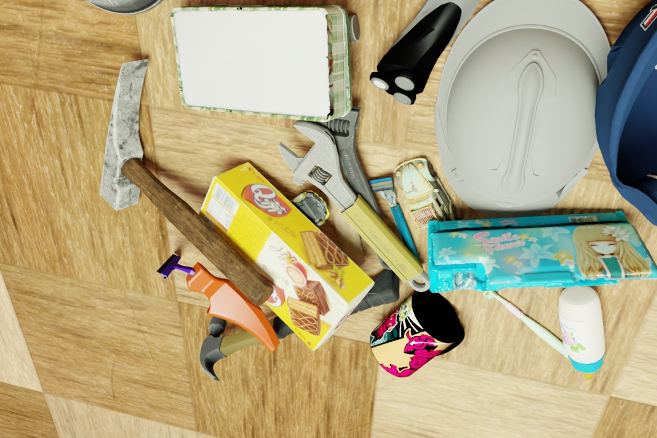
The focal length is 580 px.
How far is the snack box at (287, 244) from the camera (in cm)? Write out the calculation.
Edge pixels: (210, 184), (345, 319)
Actual span ≈ 24.2 cm
Apparent span = sqrt((345 - 210)^2 + (319 - 184)^2) = 191 px
Distance = focal length * actual span / apparent span = 580 * 24.2 / 191 = 73.5 cm
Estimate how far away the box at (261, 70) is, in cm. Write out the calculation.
Edge pixels: (176, 64), (349, 63)
Actual span ≈ 18.5 cm
Apparent span = sqrt((349 - 176)^2 + (64 - 63)^2) = 173 px
Distance = focal length * actual span / apparent span = 580 * 18.5 / 173 = 62.0 cm
